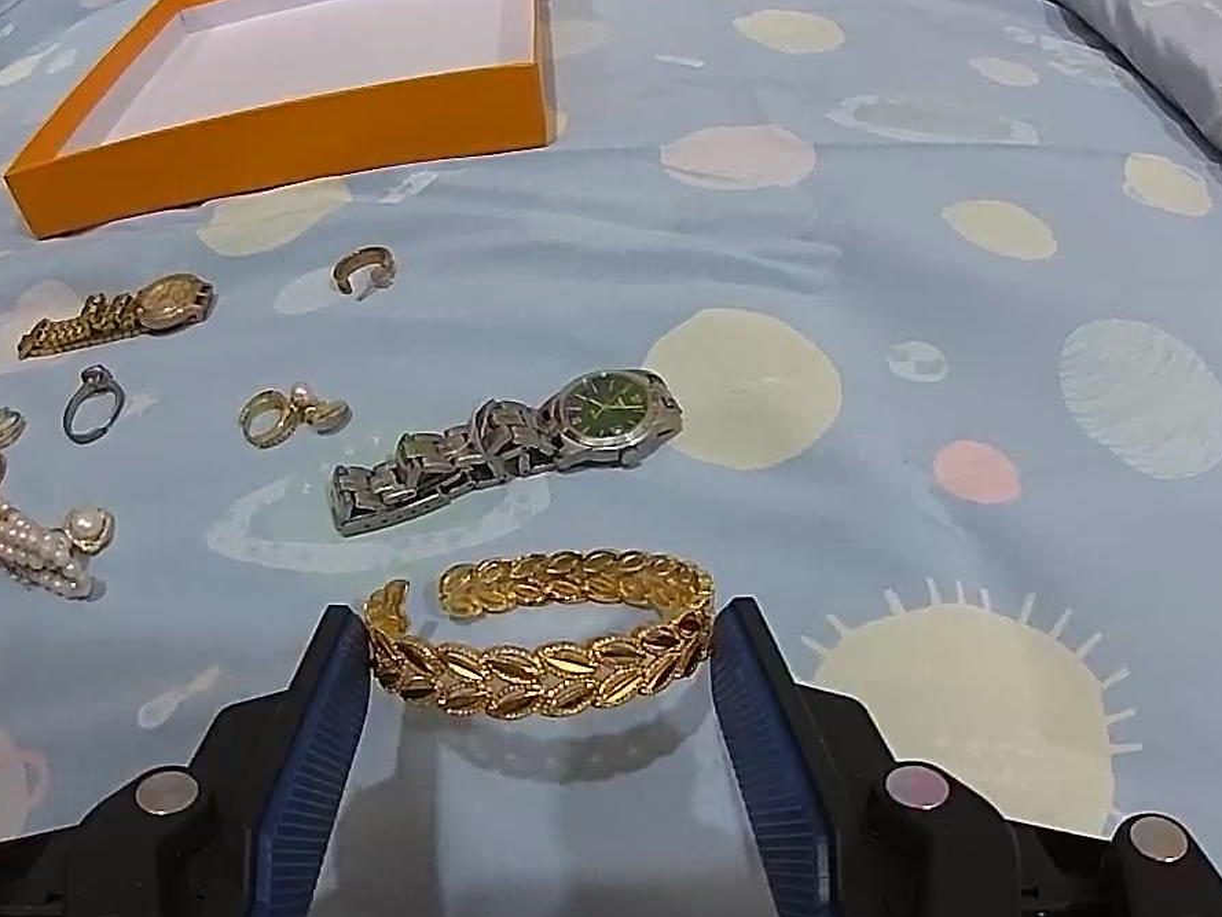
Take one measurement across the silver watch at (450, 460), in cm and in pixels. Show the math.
True size: about 7.8 cm
Endpoints: (329, 491), (677, 403)
Size in the image = sqrt((677 - 329)^2 + (491 - 403)^2) = 359 px
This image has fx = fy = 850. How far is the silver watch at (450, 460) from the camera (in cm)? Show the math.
Distance = focal length * true size / size in the image = 850 * 7.8 / 359 = 18.5 cm
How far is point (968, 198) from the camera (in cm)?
22.8
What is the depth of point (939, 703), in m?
0.13
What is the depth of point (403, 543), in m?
0.17
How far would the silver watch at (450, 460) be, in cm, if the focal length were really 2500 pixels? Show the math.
Distance = focal length * true size / size in the image = 2500 * 7.8 / 359 = 54.3 cm
